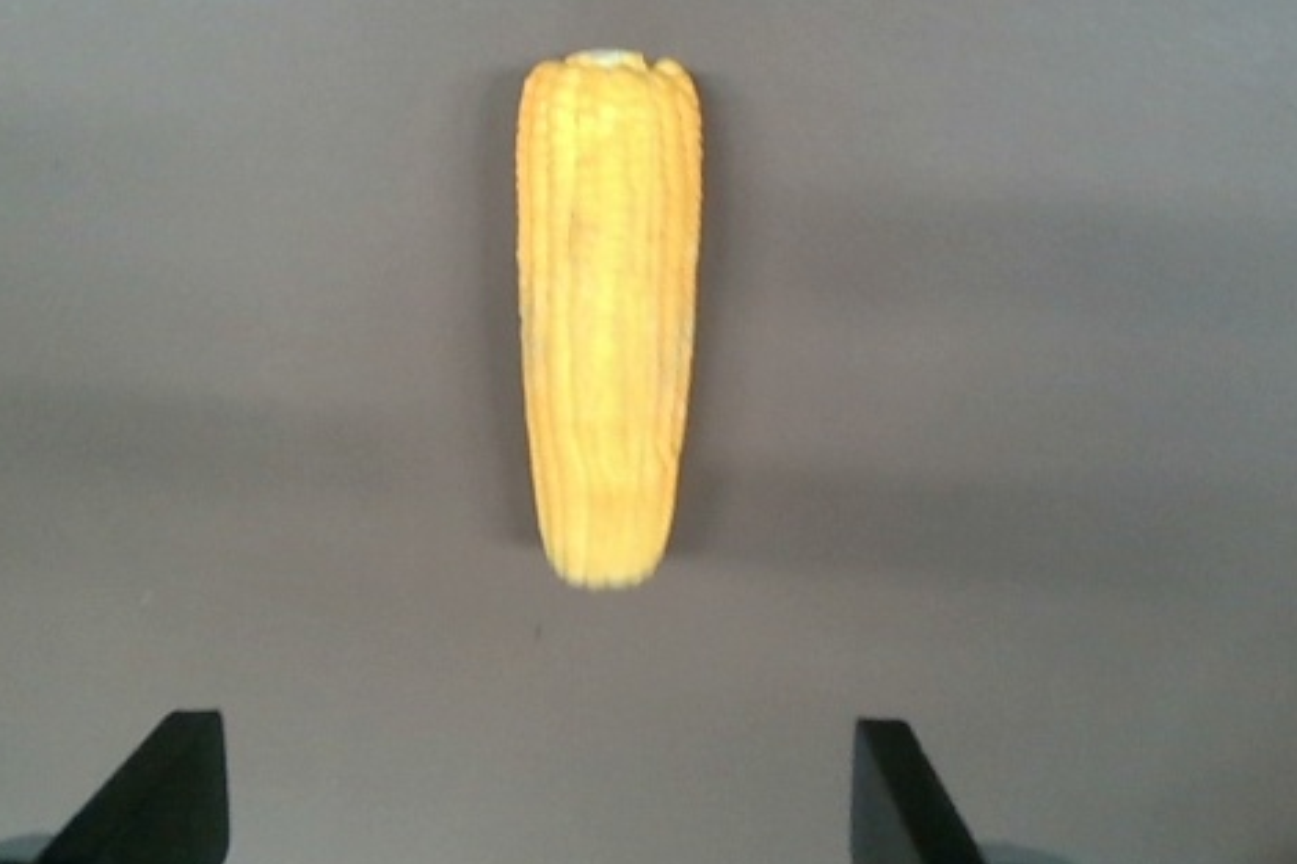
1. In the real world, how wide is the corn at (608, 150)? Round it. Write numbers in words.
five centimetres
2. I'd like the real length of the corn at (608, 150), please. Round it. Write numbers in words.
fifteen centimetres
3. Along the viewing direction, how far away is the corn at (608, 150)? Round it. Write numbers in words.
twenty-eight centimetres
